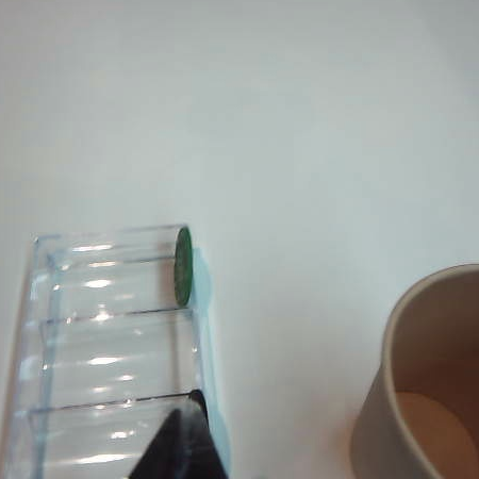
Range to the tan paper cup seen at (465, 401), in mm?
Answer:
Approx. 203 millimetres
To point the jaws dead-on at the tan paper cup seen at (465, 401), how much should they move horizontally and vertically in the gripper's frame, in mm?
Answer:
105 millimetres right, 89 millimetres down
